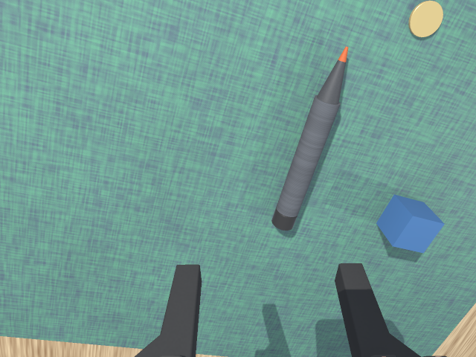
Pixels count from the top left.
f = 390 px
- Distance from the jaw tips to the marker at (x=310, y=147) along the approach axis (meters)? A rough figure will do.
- About 0.10 meters along the axis.
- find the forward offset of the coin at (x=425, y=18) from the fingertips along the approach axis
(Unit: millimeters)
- The coin at (x=425, y=18): 133 millimeters.
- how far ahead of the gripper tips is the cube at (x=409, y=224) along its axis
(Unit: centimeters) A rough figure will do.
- 9 centimeters along the approach axis.
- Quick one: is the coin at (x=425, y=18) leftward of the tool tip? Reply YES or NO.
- NO.
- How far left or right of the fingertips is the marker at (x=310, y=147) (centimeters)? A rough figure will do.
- Roughly 3 centimeters right.
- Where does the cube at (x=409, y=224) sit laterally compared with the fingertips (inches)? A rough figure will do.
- From here, 4 inches right.
